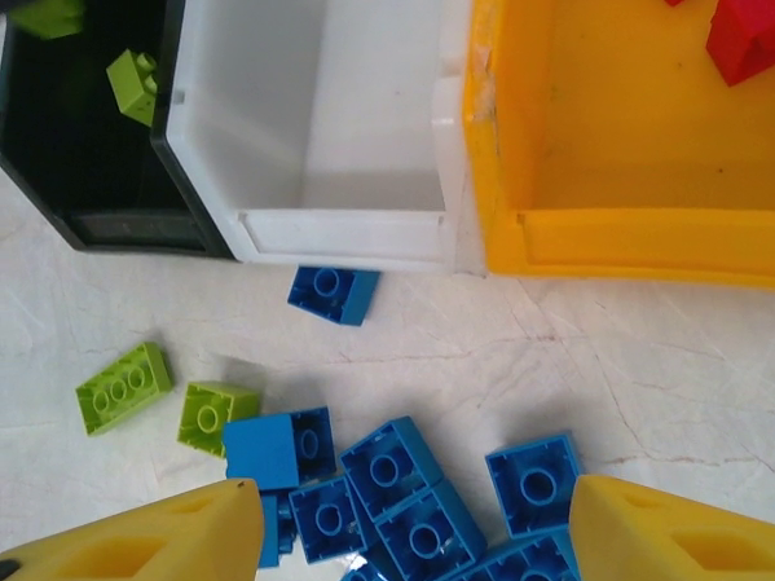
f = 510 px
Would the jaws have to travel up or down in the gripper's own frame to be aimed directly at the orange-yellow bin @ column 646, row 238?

up

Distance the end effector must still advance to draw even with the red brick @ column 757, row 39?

120 millimeters

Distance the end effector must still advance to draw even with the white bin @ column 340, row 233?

131 millimeters

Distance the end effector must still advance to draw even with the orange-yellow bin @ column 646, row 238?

88 millimeters

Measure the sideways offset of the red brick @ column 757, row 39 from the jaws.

right by 113 millimeters

